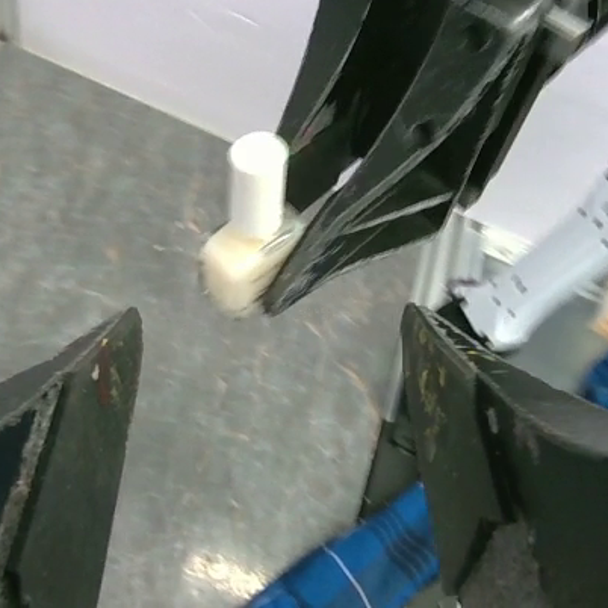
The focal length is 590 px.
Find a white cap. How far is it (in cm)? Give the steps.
Location: (259, 155)
Edge pixels: (230, 185), (285, 185)
Size in the image = 285 - 230 = 55 px
Real size ~ 1.6 cm
Depth = focal length * real size / size in the image = 590 * 1.6 / 55 = 17.2 cm
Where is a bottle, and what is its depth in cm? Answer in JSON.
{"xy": [242, 259], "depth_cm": 19.1}
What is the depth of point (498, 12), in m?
0.158
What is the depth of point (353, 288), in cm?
78.6
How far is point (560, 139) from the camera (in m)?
0.796
